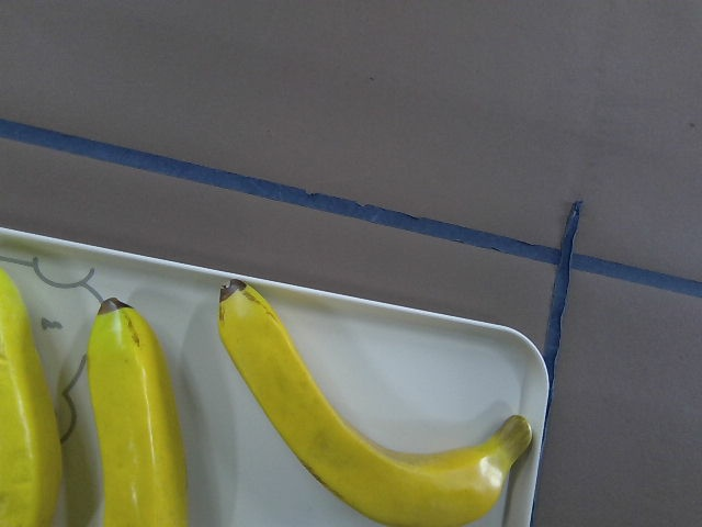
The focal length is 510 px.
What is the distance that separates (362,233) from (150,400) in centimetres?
14.5

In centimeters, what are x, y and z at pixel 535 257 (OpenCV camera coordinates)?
(11.5, -0.6, 31.9)

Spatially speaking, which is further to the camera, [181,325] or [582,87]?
[582,87]

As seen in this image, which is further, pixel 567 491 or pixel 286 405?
pixel 567 491

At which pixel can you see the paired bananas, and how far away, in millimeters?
[137,417], 239 millimeters

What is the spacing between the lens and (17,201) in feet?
0.895

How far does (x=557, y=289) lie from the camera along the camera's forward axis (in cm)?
32.0

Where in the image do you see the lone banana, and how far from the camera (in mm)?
(362, 450), 256 mm

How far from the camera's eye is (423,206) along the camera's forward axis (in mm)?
310

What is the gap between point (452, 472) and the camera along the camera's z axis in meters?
0.270

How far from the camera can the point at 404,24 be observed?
1.040 feet

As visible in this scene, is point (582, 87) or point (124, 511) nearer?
point (124, 511)

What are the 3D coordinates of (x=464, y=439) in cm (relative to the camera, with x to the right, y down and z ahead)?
(6.7, 10.2, 30.1)

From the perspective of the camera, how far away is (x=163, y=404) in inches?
9.77

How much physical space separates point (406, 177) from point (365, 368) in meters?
0.117

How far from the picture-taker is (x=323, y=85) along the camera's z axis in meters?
0.306

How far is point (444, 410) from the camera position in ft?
0.986

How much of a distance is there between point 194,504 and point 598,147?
0.325 meters

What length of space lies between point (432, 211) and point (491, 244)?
0.042 m
